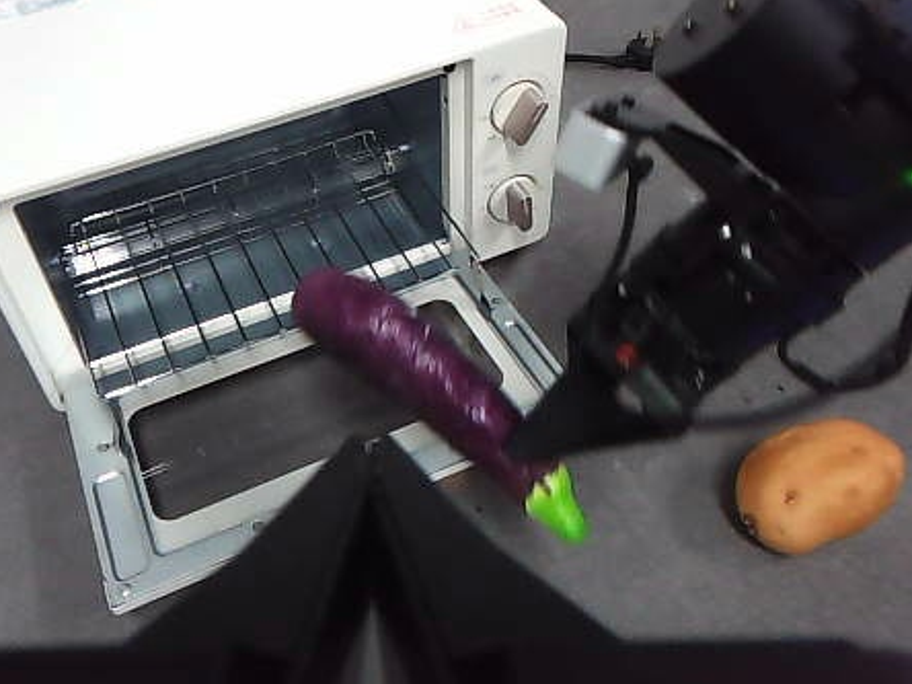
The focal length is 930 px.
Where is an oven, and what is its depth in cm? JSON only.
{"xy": [177, 136], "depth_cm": 49.8}
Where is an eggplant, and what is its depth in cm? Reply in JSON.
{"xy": [364, 325], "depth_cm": 51.1}
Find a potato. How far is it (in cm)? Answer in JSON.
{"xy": [816, 481], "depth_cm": 49.4}
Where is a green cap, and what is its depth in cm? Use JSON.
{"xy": [551, 502], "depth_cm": 47.3}
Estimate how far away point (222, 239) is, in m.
0.685
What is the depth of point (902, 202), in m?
0.318
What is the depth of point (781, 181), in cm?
33.3
